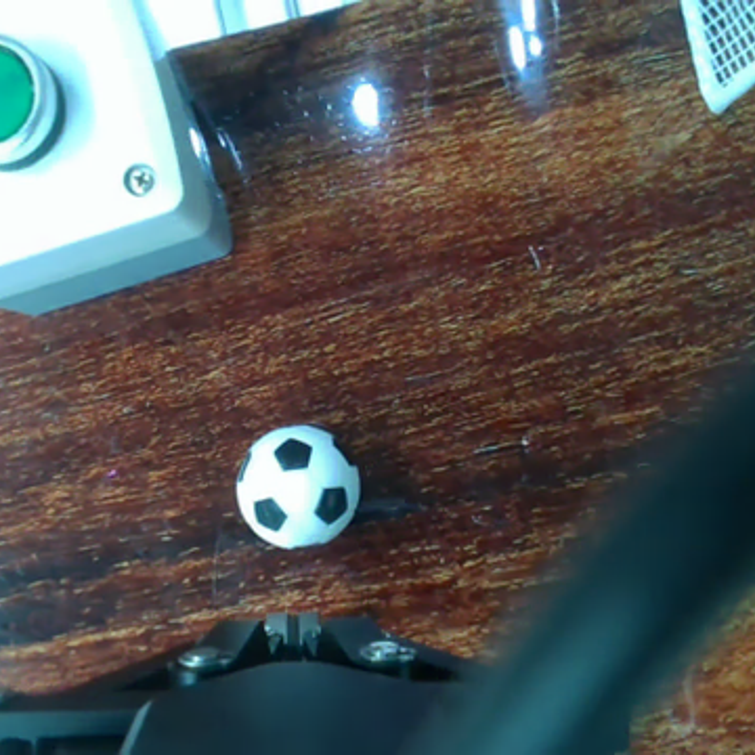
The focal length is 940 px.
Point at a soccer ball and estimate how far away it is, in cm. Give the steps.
Location: (296, 489)
Edges: (238, 487), (359, 487)
Span in pixels = 359 - 238 = 121 px
Physical span: about 3.4 cm
Distance from the camera = focal length * physical span / span in pixels = 940 * 3.4 / 121 = 26.4 cm
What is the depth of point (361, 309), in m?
0.295
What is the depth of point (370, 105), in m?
0.298
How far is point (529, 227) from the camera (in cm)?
29.2
